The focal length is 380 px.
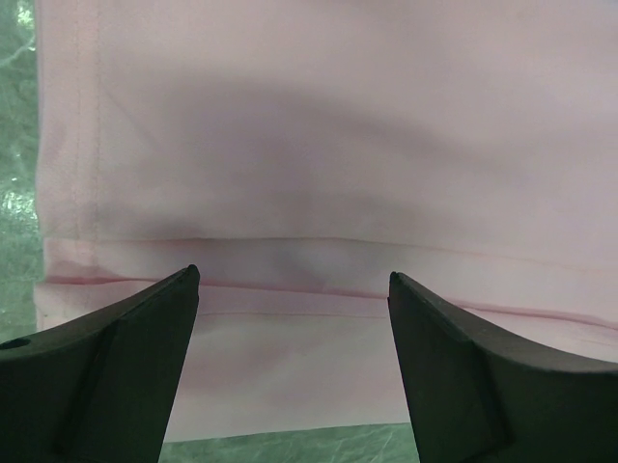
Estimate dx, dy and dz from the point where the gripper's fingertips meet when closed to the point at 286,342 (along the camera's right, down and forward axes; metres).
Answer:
(-0.005, 0.039, 0.046)

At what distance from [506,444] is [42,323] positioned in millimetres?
175

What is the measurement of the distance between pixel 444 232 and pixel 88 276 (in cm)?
17.0

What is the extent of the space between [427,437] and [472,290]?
13.2 centimetres

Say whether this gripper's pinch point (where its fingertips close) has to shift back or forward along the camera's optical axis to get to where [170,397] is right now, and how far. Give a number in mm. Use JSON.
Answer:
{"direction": "back", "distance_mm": 28}

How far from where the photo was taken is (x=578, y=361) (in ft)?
0.211

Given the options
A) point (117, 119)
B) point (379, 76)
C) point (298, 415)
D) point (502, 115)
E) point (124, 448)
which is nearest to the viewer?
point (124, 448)

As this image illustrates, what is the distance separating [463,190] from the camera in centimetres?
19.3

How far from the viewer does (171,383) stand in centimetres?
12.2

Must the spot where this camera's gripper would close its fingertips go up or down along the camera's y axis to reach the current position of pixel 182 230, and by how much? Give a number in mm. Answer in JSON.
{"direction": "up", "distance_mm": 19}

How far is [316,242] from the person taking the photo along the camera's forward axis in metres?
0.181

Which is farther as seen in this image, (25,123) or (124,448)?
(25,123)

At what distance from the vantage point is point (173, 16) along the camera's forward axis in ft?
0.448

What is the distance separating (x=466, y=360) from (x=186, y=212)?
0.124 m

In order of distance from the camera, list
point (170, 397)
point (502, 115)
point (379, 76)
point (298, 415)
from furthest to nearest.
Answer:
point (298, 415), point (502, 115), point (379, 76), point (170, 397)

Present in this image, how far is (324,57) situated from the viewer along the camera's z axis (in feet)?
0.508

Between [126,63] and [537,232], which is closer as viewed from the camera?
[126,63]

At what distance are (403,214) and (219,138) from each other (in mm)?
95

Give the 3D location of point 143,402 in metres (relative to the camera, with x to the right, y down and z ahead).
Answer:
(-0.045, 0.046, 0.102)

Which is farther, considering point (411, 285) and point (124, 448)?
point (411, 285)

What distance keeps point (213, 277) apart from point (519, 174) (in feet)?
0.543

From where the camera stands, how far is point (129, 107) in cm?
14.2

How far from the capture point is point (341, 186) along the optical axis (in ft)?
0.574

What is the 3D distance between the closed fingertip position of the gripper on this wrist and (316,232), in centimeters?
3.6

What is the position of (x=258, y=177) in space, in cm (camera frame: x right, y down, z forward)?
(-2.1, -2.4, 16.4)

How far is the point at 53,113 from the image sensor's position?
0.448 ft

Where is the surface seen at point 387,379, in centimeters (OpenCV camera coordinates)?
(4.7, 8.5, 22.1)
